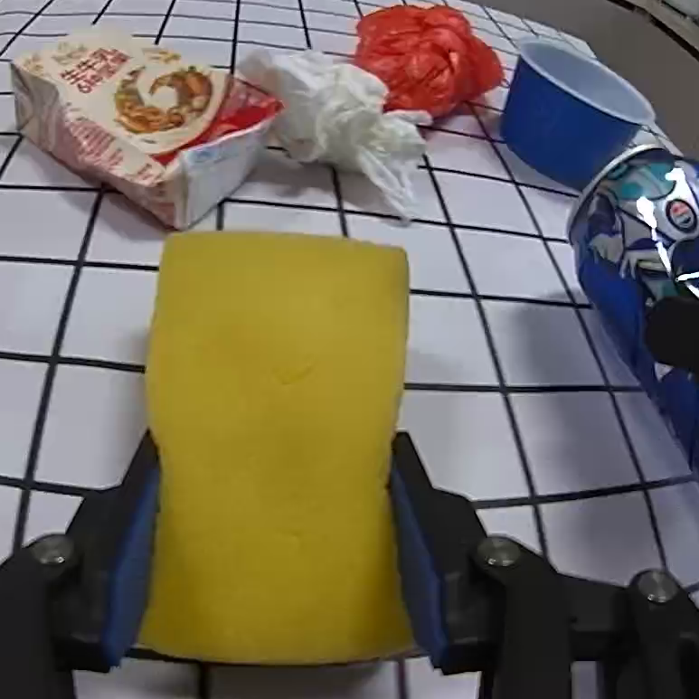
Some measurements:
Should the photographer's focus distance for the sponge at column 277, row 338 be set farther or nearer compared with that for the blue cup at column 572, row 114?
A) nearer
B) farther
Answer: A
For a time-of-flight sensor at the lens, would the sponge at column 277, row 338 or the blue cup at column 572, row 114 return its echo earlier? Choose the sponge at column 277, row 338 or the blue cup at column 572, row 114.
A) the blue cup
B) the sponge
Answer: B
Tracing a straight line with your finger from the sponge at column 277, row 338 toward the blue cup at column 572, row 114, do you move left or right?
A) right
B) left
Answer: A
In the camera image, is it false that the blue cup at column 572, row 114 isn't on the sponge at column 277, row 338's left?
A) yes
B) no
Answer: B
